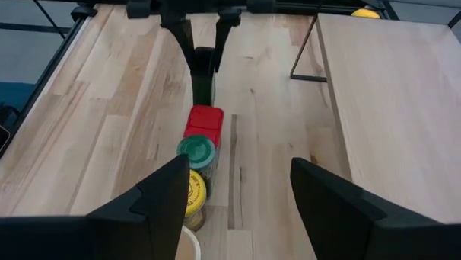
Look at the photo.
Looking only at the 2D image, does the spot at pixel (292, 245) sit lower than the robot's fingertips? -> yes
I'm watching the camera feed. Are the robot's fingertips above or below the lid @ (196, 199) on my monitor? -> above
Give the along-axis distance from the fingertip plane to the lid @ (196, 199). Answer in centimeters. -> 11.3 centimeters
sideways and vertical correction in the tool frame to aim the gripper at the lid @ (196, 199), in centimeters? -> 3.3 centimeters left, 10.4 centimeters down
